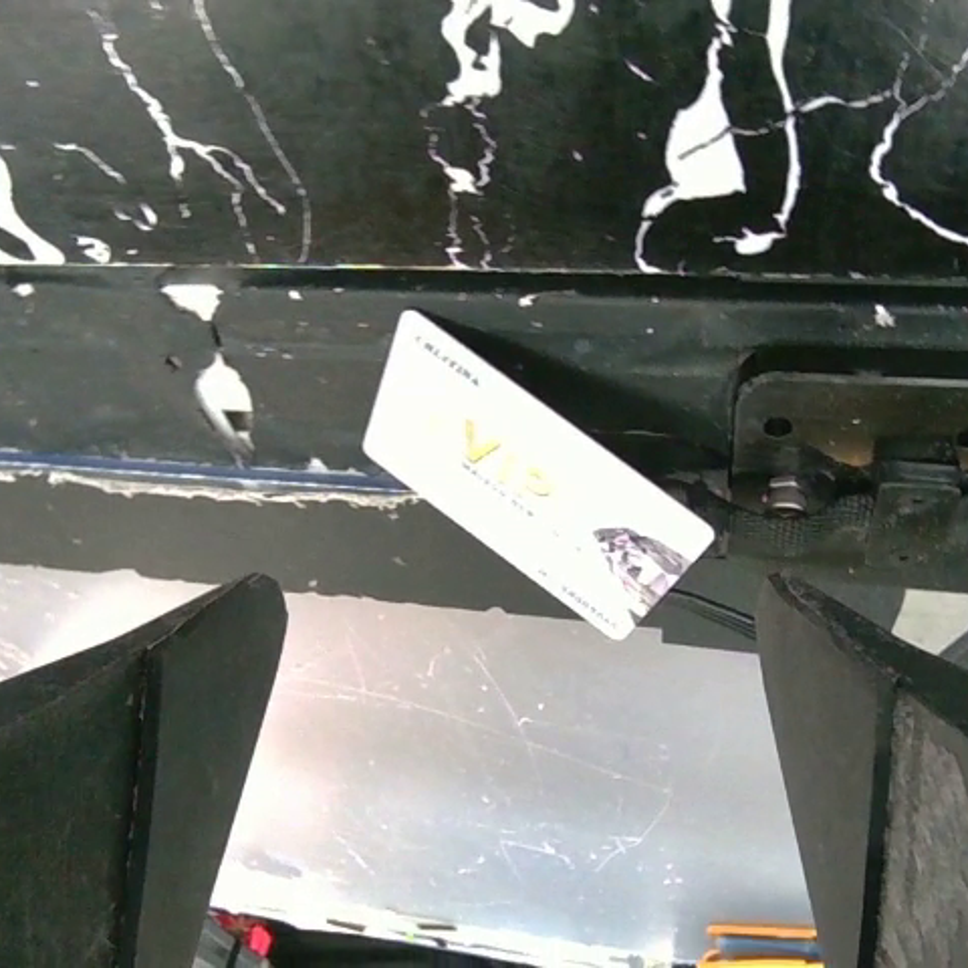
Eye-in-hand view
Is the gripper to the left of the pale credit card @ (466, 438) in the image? No
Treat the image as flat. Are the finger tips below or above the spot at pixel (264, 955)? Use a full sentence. In the image, the finger tips are above the spot at pixel (264, 955).
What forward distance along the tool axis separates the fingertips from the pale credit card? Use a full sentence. The gripper's remaining advance to be level with the pale credit card is 63 mm.
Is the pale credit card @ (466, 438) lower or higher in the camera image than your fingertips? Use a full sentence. The pale credit card @ (466, 438) is higher in the camera image.
